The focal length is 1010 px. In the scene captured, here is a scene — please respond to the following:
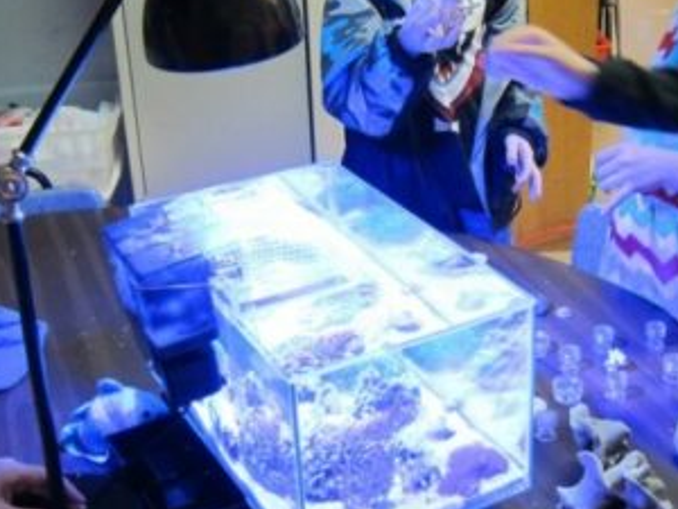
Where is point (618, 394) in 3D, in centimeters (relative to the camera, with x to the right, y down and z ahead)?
(35, 18, 125)

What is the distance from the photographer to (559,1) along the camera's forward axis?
3095 millimetres

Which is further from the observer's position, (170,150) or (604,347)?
(170,150)

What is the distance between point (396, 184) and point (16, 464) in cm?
89

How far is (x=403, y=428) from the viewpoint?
3.42 feet

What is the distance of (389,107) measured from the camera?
1.70 meters

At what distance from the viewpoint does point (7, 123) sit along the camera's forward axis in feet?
9.54

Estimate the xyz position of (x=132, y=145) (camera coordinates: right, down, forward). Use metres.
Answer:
(-0.58, -0.31, 2.93)

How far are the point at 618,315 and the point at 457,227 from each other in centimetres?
48

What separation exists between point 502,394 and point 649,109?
16.3 inches

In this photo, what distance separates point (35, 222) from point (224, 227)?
0.79 metres

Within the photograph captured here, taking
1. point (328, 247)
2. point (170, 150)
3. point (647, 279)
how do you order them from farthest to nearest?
point (170, 150) > point (647, 279) > point (328, 247)

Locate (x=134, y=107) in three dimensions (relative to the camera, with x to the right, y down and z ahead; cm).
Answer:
(-56, -41, 289)

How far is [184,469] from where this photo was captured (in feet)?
3.70

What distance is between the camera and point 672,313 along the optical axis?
1.46 meters

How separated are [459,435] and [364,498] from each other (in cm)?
13

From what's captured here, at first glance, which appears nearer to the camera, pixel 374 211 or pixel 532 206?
pixel 374 211

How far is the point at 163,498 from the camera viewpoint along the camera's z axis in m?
1.09

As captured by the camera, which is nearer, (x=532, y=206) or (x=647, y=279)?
(x=647, y=279)

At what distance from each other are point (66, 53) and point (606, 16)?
2479 mm

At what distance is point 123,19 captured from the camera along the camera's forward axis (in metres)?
2.79

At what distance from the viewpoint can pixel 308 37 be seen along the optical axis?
9.49ft

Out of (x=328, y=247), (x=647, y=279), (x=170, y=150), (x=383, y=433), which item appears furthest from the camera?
(x=170, y=150)
